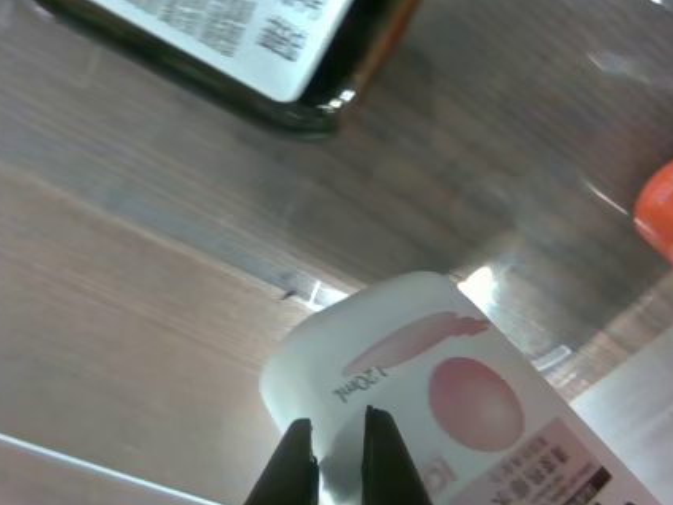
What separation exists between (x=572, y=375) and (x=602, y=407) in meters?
0.019

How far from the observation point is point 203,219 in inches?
5.57

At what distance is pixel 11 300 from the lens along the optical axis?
0.154m

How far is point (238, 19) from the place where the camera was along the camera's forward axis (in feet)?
0.268

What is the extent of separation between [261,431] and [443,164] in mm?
119

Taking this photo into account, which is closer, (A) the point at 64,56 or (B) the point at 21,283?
(A) the point at 64,56

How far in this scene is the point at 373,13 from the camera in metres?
0.085

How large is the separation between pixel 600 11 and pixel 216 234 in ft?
0.355

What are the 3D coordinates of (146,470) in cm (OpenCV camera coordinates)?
(-7.6, 8.8, 20.2)

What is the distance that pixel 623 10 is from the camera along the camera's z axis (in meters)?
0.116

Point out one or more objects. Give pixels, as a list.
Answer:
- white lotion bottle (451, 402)

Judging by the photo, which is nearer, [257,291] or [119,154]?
[119,154]

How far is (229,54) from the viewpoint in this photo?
0.084 m

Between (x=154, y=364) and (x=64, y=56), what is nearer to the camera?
(x=64, y=56)

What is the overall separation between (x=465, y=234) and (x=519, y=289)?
2.7 centimetres

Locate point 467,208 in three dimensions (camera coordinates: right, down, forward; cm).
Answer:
(3.6, -1.2, 14.2)

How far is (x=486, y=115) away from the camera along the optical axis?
0.128 m

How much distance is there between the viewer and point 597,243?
150 mm
